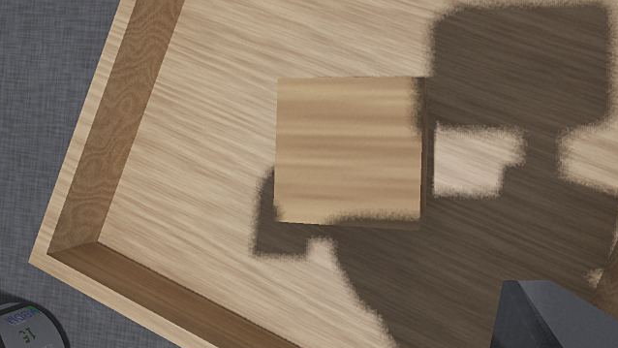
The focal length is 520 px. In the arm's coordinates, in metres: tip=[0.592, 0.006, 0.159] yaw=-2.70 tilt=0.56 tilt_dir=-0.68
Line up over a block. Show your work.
Block: at (352, 151)
Spot straight below the gripper: (376, 220)
Error right in the image ≈ -0.001 m
Error up in the image ≈ 0.031 m
Image right, in the arm's axes = (cos(yaw), sin(yaw)) = (cos(-2.70), sin(-2.70)) = (-0.904, -0.427)
Image up, in the arm's axes = (-sin(yaw), cos(yaw)) = (0.427, -0.904)
Move = error right × image right + error up × image up = -0.001 × (-0.904, -0.427) + 0.031 × (0.427, -0.904) = (0.014, -0.028) m
New position = tip + move = (0.592, 0.006) + (0.014, -0.028) = (0.606, -0.022) m
Distance to move = √(0.014² + (-0.028)²) = 0.031 m
Already lined up (within 0.02 m)? 0.031 ≥ 0.02, so no
